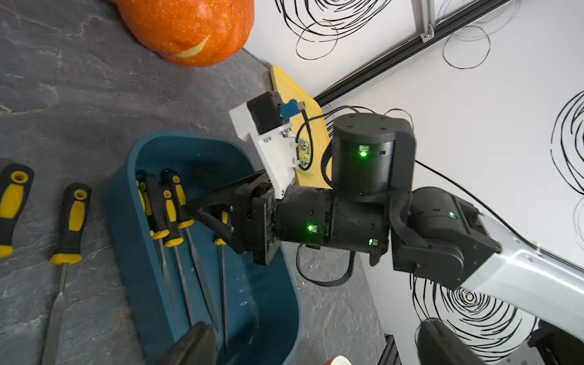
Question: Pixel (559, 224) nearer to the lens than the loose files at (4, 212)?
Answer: no

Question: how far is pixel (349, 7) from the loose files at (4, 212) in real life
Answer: 68.6 centimeters

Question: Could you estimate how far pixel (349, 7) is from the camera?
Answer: 63.2 centimeters

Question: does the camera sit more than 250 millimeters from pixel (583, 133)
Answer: yes

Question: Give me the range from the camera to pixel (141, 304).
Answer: 22.7 centimeters

